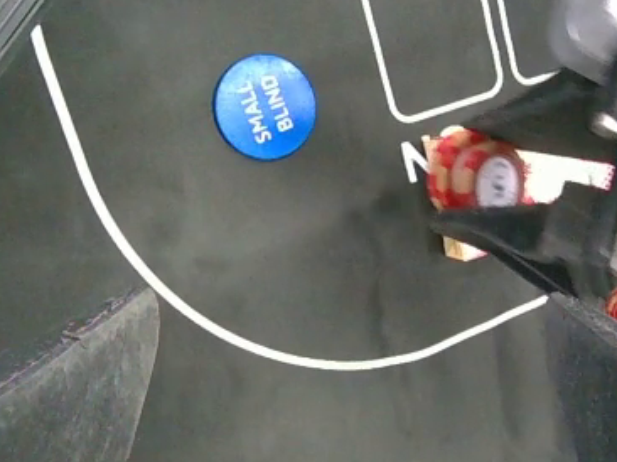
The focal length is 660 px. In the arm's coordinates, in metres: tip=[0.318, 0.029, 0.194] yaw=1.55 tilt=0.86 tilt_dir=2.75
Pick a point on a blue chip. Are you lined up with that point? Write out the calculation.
Blue chip: pixel (265, 103)
Spot straight below the gripper: (204, 233)
Offset right in the picture ≈ 0.029 m
Offset up in the picture ≈ 0.062 m
Picture right, in the arm's axes = (cos(yaw), sin(yaw)) = (cos(1.55), sin(1.55)) = (0.021, 1.000)
Picture up, in the arm's axes = (-sin(yaw), cos(yaw)) = (-1.000, 0.021)
Move = offset right × picture right + offset up × picture up = 0.029 × (0.021, 1.000) + 0.062 × (-1.000, 0.021) = (-0.061, 0.030) m
Goal = tip + move = (0.318, 0.029) + (-0.061, 0.030) = (0.257, 0.059) m
Length of the move = √((-0.061)² + 0.030²) = 0.068 m
Lined up (within 0.02 m)? 0.068 ≥ 0.02, so no
